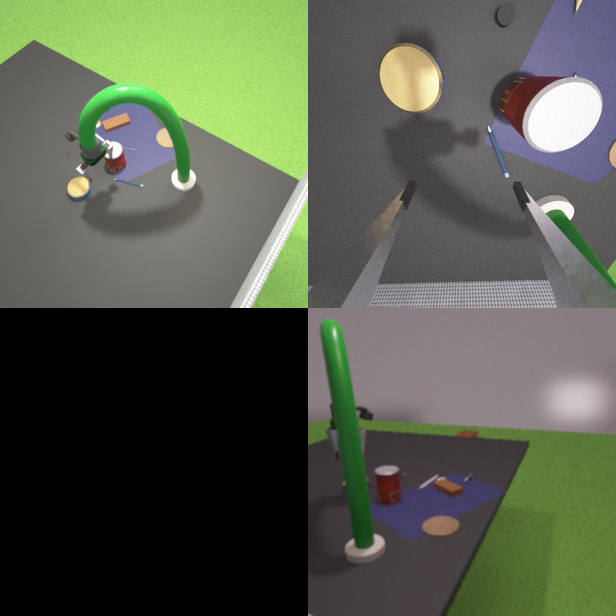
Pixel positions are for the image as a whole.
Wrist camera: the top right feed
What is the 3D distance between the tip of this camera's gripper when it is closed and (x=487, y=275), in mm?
535

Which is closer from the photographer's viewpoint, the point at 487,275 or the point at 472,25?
the point at 472,25

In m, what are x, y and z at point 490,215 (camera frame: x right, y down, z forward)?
(0.070, 0.151, 0.365)

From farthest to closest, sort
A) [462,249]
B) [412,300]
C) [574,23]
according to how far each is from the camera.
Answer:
[412,300], [462,249], [574,23]

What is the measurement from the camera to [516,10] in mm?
188

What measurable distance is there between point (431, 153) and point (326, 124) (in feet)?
0.622

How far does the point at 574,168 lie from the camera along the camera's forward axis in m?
0.299

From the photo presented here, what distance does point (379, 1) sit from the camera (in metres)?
0.185

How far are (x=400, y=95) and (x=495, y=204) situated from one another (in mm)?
295

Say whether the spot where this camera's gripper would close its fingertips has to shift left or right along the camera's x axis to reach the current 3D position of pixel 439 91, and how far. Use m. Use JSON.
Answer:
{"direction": "left", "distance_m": 0.033}

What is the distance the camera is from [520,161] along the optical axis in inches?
11.52

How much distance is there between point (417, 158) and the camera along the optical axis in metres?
0.291

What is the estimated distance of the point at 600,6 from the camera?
185 mm

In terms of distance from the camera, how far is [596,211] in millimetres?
357

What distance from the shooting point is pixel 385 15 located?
19.2cm

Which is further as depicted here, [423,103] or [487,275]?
[487,275]

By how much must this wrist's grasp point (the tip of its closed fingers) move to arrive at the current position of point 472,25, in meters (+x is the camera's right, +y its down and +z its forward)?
(0.012, -0.197, 0.057)

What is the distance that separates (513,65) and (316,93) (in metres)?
0.308

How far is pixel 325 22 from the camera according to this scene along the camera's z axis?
0.642 ft

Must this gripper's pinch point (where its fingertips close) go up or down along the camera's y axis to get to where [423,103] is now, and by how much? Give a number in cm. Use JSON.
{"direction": "up", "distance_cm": 9.9}

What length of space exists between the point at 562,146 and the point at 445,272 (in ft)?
1.803

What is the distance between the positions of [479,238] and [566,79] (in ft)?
1.355

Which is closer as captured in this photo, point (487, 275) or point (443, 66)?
point (443, 66)

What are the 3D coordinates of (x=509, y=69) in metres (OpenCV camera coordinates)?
(0.070, -0.125, 0.219)

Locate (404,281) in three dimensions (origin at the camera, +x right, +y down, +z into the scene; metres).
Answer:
(-0.202, 0.453, 0.529)

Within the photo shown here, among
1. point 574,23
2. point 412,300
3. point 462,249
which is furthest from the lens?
point 412,300

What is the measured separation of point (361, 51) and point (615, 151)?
1.489ft
